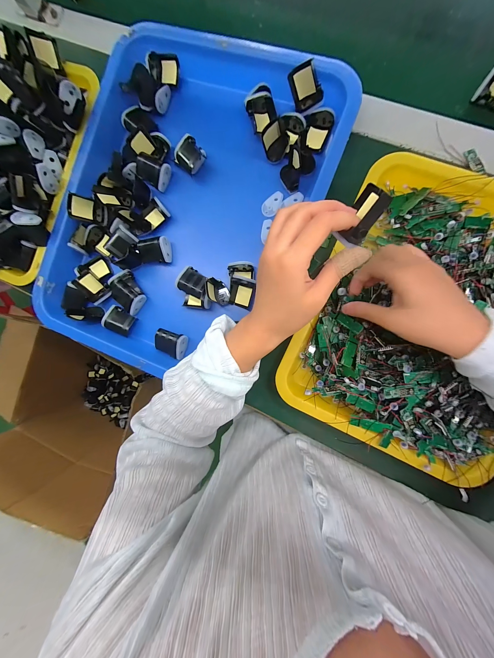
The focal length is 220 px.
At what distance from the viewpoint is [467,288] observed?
24.9 centimetres

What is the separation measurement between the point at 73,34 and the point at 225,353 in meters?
0.566

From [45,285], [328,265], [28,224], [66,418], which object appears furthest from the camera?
[66,418]

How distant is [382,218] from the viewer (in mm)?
285

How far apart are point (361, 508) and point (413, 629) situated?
0.106 m

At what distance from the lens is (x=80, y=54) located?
354 mm

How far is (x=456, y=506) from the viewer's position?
27.2 centimetres

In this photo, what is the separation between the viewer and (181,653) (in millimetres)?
125

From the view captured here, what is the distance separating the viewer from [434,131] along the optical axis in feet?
0.893

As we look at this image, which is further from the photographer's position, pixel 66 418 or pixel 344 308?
pixel 66 418

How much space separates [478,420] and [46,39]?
72.6 centimetres

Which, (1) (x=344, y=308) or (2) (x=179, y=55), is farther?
(2) (x=179, y=55)

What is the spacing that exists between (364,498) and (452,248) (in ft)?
0.984

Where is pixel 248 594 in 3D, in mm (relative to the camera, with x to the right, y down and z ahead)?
(1, 181, 152)

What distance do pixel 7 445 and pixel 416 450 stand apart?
3.513ft

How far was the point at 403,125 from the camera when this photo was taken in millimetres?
280

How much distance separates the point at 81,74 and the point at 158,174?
0.599 feet

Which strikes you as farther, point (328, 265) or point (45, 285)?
point (45, 285)

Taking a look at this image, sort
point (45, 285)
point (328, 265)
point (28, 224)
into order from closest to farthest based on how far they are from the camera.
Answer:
point (328, 265), point (28, 224), point (45, 285)

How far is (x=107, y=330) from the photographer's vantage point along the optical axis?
1.087ft

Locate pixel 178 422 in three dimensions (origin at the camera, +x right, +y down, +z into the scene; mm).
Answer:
(-73, 99, 237)

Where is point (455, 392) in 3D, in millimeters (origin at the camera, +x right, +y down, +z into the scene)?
(220, 67, 235)

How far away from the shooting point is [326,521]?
20.5cm
